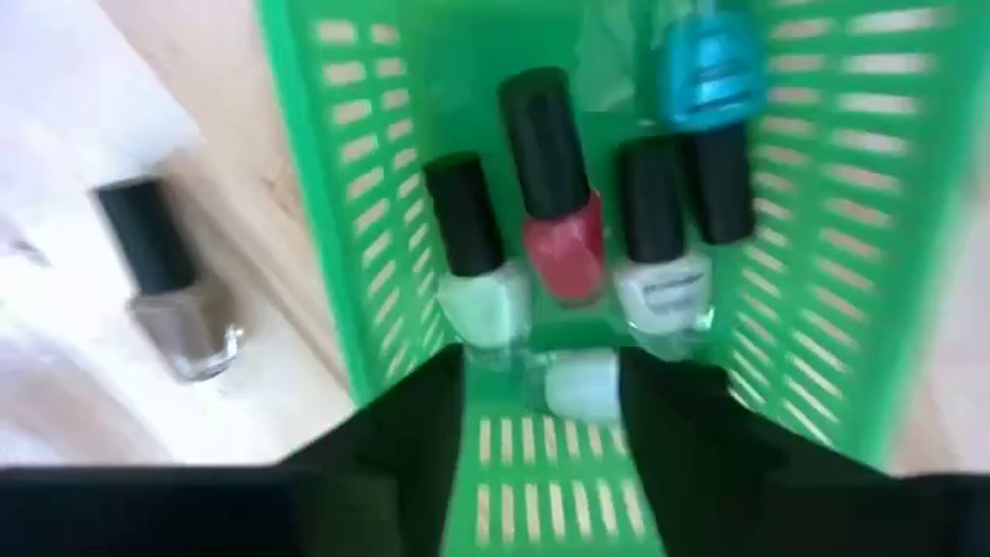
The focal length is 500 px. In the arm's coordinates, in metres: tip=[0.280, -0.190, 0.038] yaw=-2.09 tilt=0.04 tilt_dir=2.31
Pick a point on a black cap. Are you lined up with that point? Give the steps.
Black cap: pixel (542, 129)
Spot straight below the gripper: (536, 301)
Gap right in the image ≈ 0.000 m
Gap up in the image ≈ 0.047 m
Image right, in the arm's axes = (cos(yaw), sin(yaw)) = (cos(-2.09), sin(-2.09)) = (-0.496, -0.868)
Image up, in the arm's axes = (-sin(yaw), cos(yaw)) = (0.868, -0.496)
Move = gap right * image right + gap up * image up = 0.000 * (-0.496, -0.868) + 0.047 * (0.868, -0.496) = (0.041, -0.023) m
Goal = tip + move = (0.280, -0.190) + (0.041, -0.023) = (0.321, -0.213) m
Distance to move = sqrt(0.041^2 + (-0.023)^2) = 0.047 m
Lined up (within 0.02 m)? 0.047 >= 0.02, so no
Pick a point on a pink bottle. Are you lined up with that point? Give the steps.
Pink bottle: pixel (562, 229)
Spot straight below the gripper: (536, 301)
Gap right in the image ≈ 0.005 m
Gap up in the image ≈ 0.023 m
Image right, in the arm's axes = (cos(yaw), sin(yaw)) = (cos(-2.09), sin(-2.09)) = (-0.496, -0.868)
Image up, in the arm's axes = (-sin(yaw), cos(yaw)) = (0.868, -0.496)
Move = gap right * image right + gap up * image up = 0.005 * (-0.496, -0.868) + 0.023 * (0.868, -0.496) = (0.017, -0.016) m
Goal = tip + move = (0.280, -0.190) + (0.017, -0.016) = (0.297, -0.206) m
Distance to move = sqrt(0.017^2 + (-0.016)^2) = 0.023 m
Lined up (within 0.02 m)? 0.023 >= 0.02, so no
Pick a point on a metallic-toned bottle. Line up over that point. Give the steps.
Metallic-toned bottle: pixel (180, 307)
Spot straight below the gripper: (536, 301)
Gap right in the image ≈ -0.103 m
Gap up in the image ≈ -0.003 m
Image right, in the arm's axes = (cos(yaw), sin(yaw)) = (cos(-2.09), sin(-2.09)) = (-0.496, -0.868)
Image up, in the arm's axes = (-sin(yaw), cos(yaw)) = (0.868, -0.496)
Move = gap right * image right + gap up * image up = -0.103 * (-0.496, -0.868) + (-0.003) * (0.868, -0.496) = (0.048, 0.091) m
Goal = tip + move = (0.280, -0.190) + (0.048, 0.091) = (0.328, -0.099) m
Distance to move = sqrt(0.048^2 + 0.091^2) = 0.103 m
Lined up to begin with (within 0.02 m)? 0.103 >= 0.02, so no
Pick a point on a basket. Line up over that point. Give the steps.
Basket: pixel (860, 132)
Spot straight below the gripper: (536, 301)
Gap right in the image ≈ 0.062 m
Gap up in the image ≈ 0.048 m
Image right, in the arm's axes = (cos(yaw), sin(yaw)) = (cos(-2.09), sin(-2.09)) = (-0.496, -0.868)
Image up, in the arm's axes = (-sin(yaw), cos(yaw)) = (0.868, -0.496)
Move = gap right * image right + gap up * image up = 0.062 * (-0.496, -0.868) + 0.048 * (0.868, -0.496) = (0.011, -0.078) m
Goal = tip + move = (0.280, -0.190) + (0.011, -0.078) = (0.291, -0.268) m
Distance to move = sqrt(0.011^2 + (-0.078)^2) = 0.079 m
Lined up to begin with (within 0.02 m)? 0.079 >= 0.02, so no
